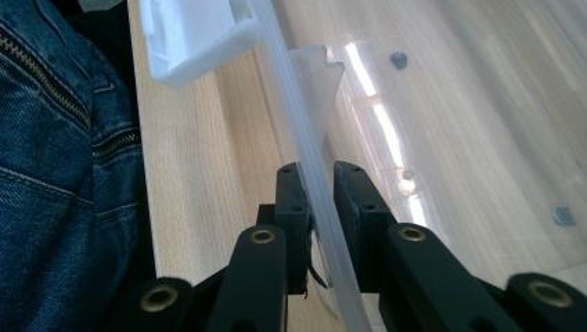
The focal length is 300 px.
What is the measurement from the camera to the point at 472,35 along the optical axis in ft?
0.712

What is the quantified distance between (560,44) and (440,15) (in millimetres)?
86

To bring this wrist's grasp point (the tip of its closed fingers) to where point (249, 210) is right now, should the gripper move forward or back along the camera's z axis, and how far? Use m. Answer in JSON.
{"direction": "forward", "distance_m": 0.059}

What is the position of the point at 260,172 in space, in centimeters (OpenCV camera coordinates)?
(-1.9, 0.4, 17.9)

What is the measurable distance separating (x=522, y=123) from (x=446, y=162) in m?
0.061

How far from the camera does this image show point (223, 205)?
172 millimetres

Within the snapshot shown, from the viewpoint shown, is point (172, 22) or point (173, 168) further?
point (173, 168)

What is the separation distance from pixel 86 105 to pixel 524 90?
0.999 feet

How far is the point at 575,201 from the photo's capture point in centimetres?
17.5

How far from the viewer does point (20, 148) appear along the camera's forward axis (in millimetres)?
162

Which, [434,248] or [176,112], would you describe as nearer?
[434,248]

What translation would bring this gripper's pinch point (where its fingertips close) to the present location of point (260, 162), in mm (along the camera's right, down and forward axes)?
(-28, -8, 69)

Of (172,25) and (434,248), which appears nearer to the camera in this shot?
(434,248)

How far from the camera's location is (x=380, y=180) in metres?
0.177

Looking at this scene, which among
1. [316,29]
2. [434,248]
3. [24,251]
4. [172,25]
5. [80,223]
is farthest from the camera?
[316,29]

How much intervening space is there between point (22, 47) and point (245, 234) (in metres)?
0.196

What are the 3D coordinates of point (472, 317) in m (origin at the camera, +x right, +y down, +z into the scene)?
(0.028, 0.024, 0.046)

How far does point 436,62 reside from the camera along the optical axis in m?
0.208

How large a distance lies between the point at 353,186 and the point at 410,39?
0.172 metres

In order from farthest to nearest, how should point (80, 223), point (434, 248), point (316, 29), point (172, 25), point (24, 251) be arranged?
point (316, 29) → point (80, 223) → point (24, 251) → point (172, 25) → point (434, 248)

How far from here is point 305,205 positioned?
81mm

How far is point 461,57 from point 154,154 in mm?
216

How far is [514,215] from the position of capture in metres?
0.172

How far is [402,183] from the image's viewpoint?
177mm

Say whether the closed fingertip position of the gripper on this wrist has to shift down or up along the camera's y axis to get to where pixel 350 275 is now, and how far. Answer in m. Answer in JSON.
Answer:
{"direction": "down", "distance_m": 0.020}

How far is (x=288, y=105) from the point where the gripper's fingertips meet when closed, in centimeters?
3.5

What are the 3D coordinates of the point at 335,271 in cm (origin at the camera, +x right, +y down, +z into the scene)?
(1.0, 2.6, 7.4)
